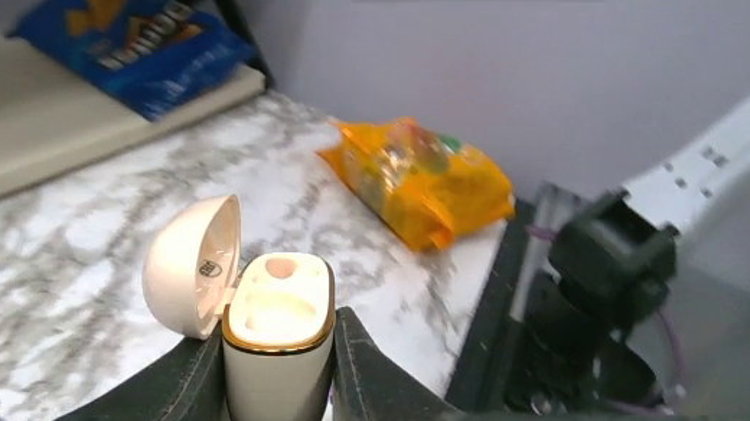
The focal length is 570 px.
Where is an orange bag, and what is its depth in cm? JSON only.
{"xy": [420, 178], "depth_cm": 57.8}
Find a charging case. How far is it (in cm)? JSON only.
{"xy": [277, 358], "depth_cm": 10.5}
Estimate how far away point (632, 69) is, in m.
0.64
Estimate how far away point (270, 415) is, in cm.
11.1
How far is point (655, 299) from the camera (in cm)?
42.1
